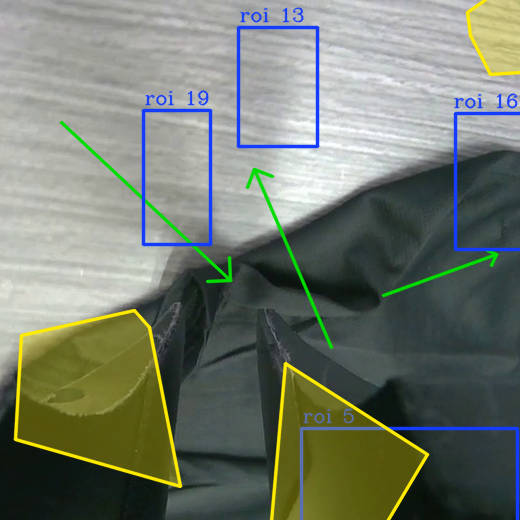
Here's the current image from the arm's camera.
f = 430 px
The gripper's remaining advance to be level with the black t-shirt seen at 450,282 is 4.0 cm.
